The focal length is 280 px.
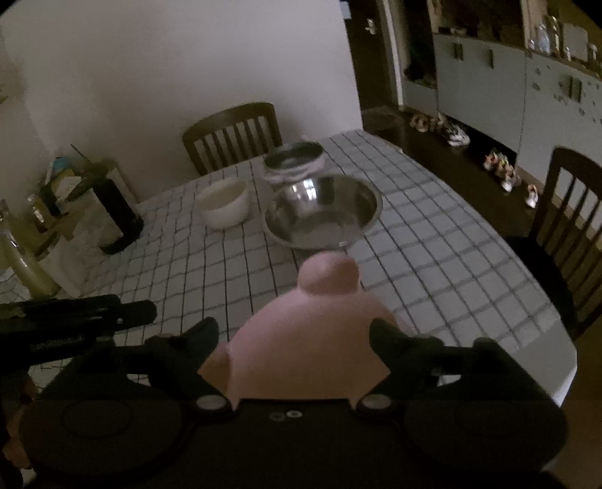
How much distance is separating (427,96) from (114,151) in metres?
2.68

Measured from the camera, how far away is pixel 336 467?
0.04m

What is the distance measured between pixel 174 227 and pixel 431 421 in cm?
61.1

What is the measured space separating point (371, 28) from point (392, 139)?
140.4 centimetres

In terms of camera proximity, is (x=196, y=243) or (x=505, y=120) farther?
(x=505, y=120)

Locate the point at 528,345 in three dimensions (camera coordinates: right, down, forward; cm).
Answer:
(27.9, 10.7, 23.6)

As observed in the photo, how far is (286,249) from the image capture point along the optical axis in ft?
1.46

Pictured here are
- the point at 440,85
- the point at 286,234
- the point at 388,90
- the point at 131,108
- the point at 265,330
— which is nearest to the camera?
the point at 265,330

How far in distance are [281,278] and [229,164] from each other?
1.07m

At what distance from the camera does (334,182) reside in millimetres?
466

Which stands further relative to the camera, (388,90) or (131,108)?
(388,90)

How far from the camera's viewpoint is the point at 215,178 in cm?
69.6

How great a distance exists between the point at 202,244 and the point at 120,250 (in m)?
0.25

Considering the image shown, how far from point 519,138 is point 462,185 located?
0.63m

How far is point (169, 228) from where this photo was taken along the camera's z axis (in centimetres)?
57.9

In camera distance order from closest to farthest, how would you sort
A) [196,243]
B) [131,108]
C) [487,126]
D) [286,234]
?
[286,234], [196,243], [131,108], [487,126]

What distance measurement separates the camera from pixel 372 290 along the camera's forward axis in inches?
14.02

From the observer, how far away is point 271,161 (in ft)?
1.82

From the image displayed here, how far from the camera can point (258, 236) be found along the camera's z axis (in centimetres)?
48.3

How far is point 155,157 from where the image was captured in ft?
3.96

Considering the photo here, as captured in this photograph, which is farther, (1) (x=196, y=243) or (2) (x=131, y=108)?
(2) (x=131, y=108)

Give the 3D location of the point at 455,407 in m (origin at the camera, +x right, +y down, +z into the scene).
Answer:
(0.036, 0.034, 0.048)

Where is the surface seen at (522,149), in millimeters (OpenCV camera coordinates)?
(1613, -763, 1397)
